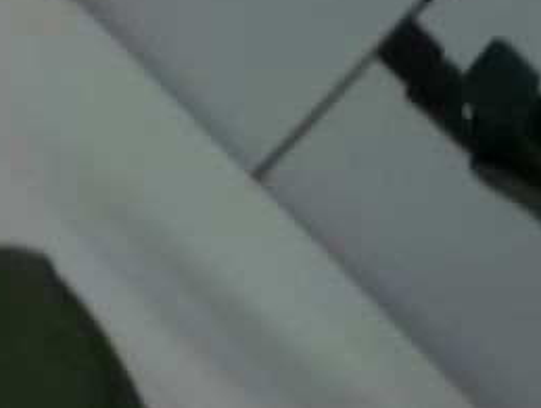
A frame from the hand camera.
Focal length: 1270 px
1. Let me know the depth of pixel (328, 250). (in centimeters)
78.3cm or so.
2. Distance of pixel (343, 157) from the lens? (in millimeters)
Somewhere near 776mm.
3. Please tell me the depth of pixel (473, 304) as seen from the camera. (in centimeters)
That's 76.3cm.
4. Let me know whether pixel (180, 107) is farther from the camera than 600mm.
yep
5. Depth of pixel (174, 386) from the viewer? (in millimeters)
I'd estimate 519mm.
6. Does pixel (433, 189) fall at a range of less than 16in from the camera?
nope
